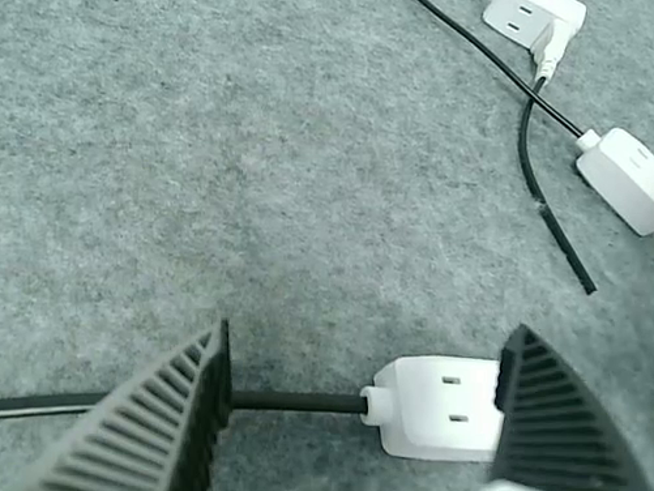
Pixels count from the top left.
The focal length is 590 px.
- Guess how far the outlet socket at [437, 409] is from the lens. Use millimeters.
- 183 mm, roughly.
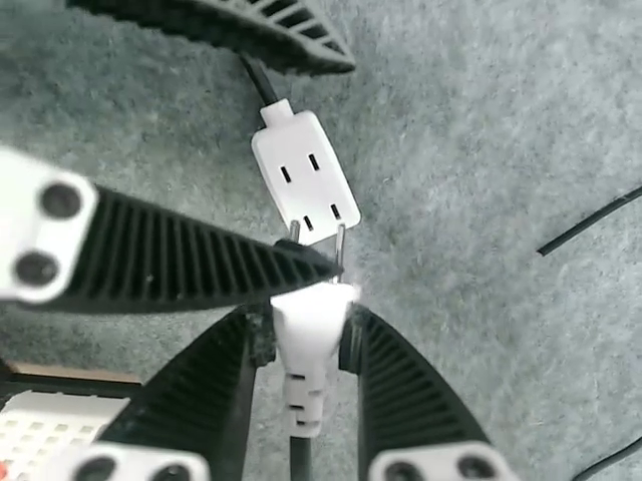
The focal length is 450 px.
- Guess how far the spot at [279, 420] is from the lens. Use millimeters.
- 231 mm, roughly.
